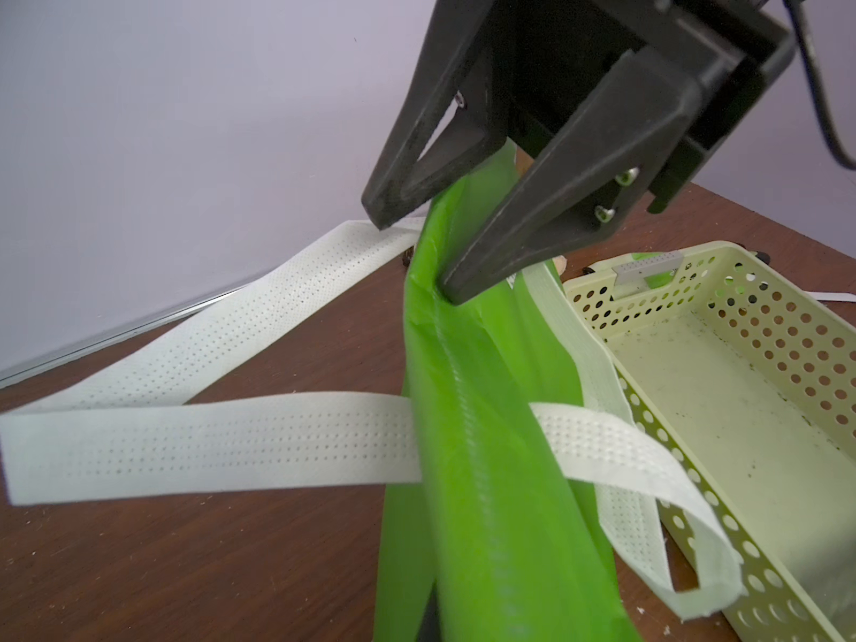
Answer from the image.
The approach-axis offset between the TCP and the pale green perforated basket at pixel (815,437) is 19.2 centimetres.
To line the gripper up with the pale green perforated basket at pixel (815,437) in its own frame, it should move 32.4 centimetres to the right and 12.7 centimetres down.
